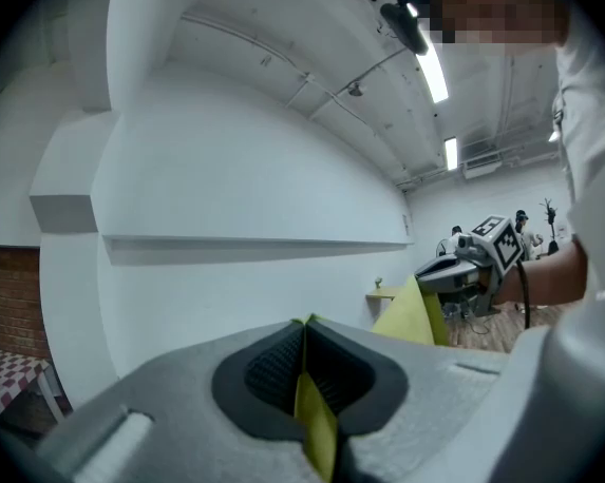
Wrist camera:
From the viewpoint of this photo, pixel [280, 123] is 141.9 cm away.
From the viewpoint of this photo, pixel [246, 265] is 113.9 cm away.
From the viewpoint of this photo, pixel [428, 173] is 321.9 cm away.
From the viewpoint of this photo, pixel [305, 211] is 141.0 cm away.
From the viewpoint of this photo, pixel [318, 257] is 161.6 cm away.
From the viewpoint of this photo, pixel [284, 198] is 128.1 cm away.
